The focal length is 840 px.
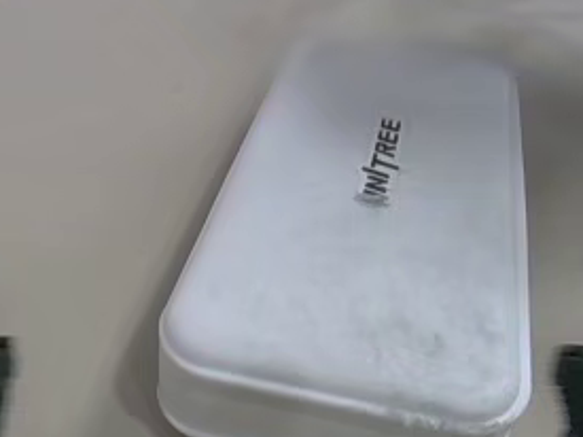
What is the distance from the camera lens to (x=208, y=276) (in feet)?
0.598

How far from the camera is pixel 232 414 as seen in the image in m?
0.170

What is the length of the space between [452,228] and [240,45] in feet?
0.559

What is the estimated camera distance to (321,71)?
0.269 metres

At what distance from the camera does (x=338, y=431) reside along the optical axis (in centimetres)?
16.7

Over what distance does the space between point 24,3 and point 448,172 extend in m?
0.224

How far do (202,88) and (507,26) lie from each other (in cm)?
15.6

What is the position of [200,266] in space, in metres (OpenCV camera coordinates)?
(-0.021, 0.011, 0.186)

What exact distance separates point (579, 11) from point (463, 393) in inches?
11.88

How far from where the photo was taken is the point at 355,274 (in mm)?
187

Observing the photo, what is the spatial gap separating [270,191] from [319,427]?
0.066 metres

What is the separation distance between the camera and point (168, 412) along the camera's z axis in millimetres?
176

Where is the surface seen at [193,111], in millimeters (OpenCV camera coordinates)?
(-35, -37, 299)

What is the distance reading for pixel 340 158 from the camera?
0.744 ft

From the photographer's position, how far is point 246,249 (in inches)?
7.53

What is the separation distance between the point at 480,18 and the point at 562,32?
0.120 feet

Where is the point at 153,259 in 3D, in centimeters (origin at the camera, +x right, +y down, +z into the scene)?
(-3.8, 1.2, 22.9)

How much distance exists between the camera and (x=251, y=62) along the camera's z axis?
337mm
